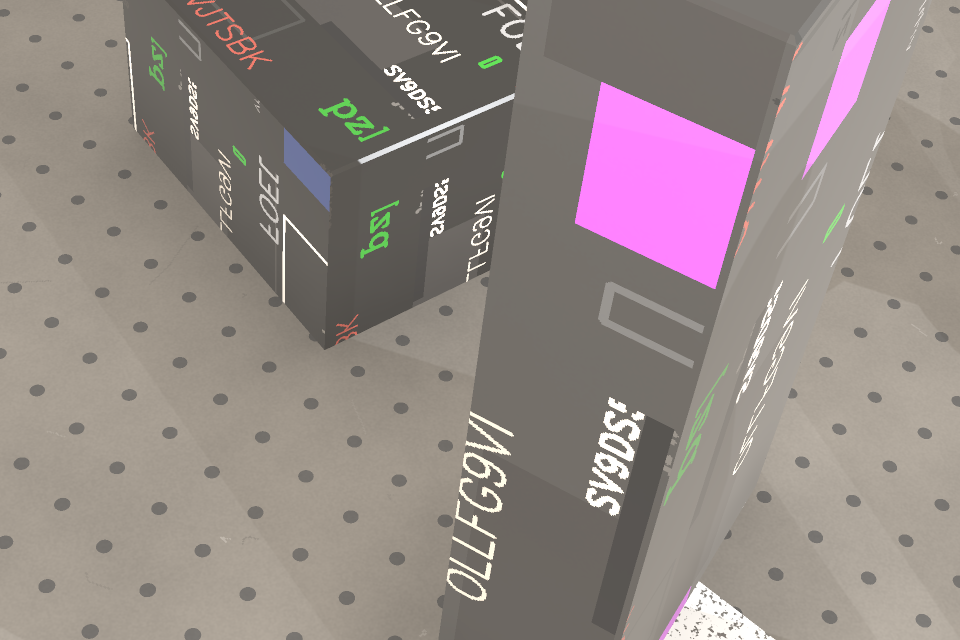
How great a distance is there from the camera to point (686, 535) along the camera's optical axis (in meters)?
0.320

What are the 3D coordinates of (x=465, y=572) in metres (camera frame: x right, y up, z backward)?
(-0.003, -0.048, -0.316)

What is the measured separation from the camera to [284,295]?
0.422 m

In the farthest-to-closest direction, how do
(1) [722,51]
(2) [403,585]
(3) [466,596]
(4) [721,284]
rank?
(2) [403,585] > (3) [466,596] > (4) [721,284] > (1) [722,51]

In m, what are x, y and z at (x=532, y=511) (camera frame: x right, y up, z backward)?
(0.009, -0.033, -0.291)

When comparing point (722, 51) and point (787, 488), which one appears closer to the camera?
point (722, 51)

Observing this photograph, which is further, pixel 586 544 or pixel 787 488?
pixel 787 488

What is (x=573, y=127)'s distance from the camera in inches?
9.00

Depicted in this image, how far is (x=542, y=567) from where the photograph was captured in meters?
0.301

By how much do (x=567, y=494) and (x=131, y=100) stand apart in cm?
22.3

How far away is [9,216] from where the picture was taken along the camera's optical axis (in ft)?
1.433

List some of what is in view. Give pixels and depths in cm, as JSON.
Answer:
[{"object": "box", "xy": [335, 139], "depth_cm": 37.8}]

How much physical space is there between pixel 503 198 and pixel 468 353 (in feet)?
0.581

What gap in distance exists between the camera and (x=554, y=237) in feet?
0.802

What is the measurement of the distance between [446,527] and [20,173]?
0.158 metres

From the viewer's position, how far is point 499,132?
40.0cm

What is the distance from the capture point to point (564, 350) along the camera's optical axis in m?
0.259

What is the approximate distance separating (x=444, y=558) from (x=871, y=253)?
0.516 feet
